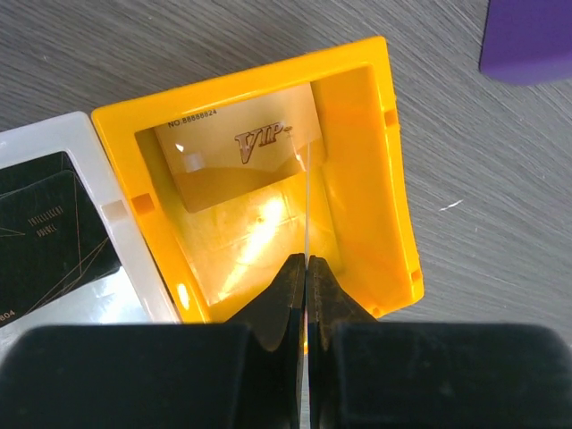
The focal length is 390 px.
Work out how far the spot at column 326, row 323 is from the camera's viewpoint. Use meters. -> about 0.080 m
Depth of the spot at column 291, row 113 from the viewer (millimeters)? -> about 213 mm
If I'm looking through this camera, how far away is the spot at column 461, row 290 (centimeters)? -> about 34.3 cm
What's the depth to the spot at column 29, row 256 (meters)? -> about 0.186 m
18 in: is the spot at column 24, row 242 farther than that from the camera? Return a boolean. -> false
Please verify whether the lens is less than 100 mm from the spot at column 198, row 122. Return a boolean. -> false
